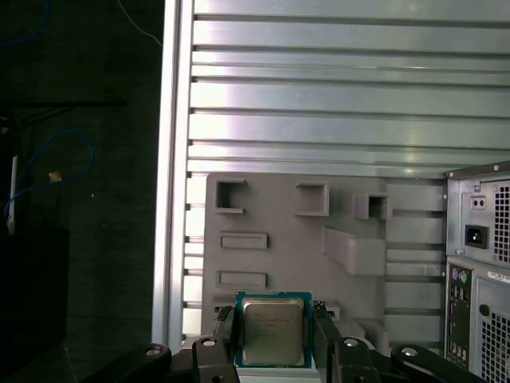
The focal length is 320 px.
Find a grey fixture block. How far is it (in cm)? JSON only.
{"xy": [362, 257], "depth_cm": 24.0}
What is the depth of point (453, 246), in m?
0.372
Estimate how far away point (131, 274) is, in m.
1.226
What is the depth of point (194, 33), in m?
0.394
